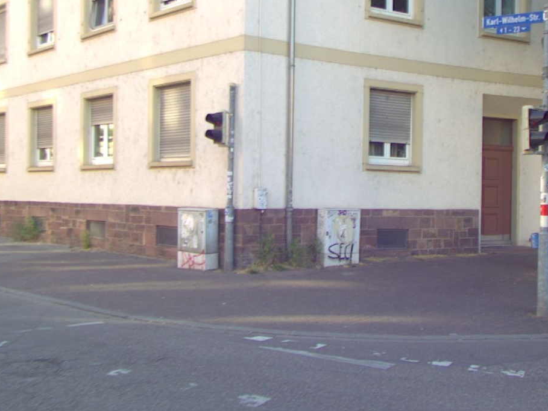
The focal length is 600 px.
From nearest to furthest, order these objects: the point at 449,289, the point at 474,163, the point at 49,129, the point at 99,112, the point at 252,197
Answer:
the point at 449,289
the point at 252,197
the point at 474,163
the point at 99,112
the point at 49,129

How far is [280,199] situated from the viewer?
36.7 feet

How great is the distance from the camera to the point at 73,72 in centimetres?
1458

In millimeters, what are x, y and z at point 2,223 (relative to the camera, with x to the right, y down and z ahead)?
(-7732, 503, 17154)

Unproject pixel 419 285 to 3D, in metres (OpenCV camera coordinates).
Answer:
(2.36, 1.25, 9.72)

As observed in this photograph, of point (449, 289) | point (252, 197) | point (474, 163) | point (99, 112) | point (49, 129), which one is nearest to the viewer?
point (449, 289)

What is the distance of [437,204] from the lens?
12.9 m

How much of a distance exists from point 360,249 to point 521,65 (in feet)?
19.2

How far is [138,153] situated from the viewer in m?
12.9

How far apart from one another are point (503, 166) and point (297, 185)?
19.7ft

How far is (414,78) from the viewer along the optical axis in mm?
12542

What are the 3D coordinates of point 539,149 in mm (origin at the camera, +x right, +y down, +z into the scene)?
(3603, -741, 8054)

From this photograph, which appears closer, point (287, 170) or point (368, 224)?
point (287, 170)

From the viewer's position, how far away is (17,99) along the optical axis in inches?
653

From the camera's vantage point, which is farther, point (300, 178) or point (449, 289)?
point (300, 178)

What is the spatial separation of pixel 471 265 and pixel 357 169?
283 cm

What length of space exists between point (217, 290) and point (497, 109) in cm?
852

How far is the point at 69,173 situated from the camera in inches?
583

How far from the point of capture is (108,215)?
13607 mm

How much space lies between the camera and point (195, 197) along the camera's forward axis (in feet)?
38.4

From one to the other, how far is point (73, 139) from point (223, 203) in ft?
17.8

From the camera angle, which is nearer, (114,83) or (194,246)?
(194,246)

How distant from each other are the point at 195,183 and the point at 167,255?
162 cm
